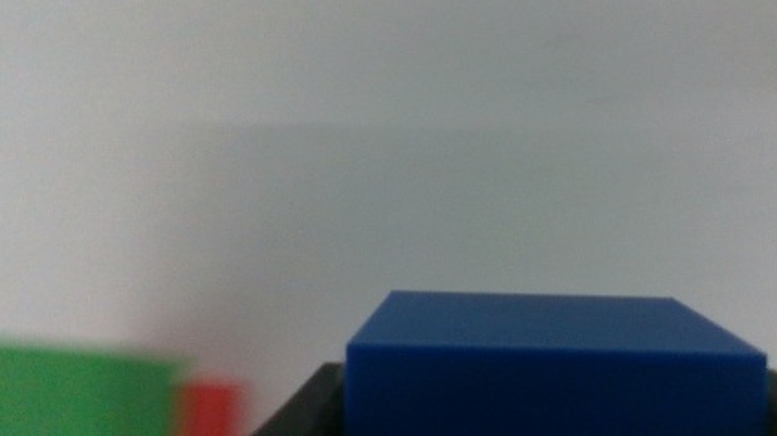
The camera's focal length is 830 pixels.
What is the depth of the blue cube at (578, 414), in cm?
10.5
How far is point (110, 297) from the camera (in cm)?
31.6
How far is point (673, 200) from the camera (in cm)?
32.4
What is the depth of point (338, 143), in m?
0.333
